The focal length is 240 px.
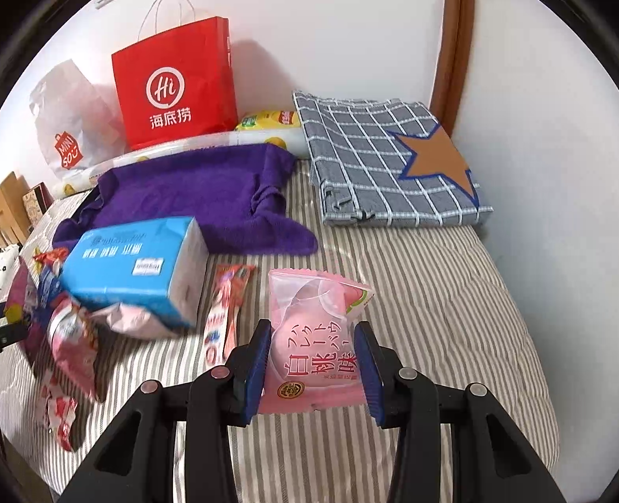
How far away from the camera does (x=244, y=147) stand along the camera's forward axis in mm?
354

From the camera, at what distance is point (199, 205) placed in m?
0.292

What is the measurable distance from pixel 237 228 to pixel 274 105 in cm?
39.0

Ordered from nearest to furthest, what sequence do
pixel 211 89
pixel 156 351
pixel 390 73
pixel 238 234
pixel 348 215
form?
pixel 156 351 → pixel 238 234 → pixel 348 215 → pixel 211 89 → pixel 390 73

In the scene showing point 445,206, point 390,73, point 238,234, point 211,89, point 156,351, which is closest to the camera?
point 156,351

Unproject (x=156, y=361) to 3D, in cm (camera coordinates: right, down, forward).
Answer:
(-12.9, 8.9, 15.7)

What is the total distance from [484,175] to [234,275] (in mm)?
493

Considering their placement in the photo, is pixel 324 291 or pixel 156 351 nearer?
pixel 324 291

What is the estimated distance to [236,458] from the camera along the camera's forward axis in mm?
115

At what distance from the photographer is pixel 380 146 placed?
349mm

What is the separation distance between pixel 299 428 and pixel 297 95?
45.6 centimetres

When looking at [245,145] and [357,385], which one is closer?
[357,385]

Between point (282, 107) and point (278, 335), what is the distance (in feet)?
1.700

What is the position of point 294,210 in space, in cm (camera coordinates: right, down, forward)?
(-1.8, -5.2, 30.0)

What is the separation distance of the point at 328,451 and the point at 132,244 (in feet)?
0.723

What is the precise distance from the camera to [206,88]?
323 mm

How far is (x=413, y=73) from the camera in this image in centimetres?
41.2

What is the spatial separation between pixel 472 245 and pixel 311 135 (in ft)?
0.867

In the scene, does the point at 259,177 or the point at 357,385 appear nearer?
the point at 357,385

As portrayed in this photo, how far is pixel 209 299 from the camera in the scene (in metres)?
0.205

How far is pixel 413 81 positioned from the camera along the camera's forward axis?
428 mm

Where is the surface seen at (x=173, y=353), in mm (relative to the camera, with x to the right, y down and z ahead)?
(-114, 82, 166)

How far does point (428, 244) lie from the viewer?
0.270m
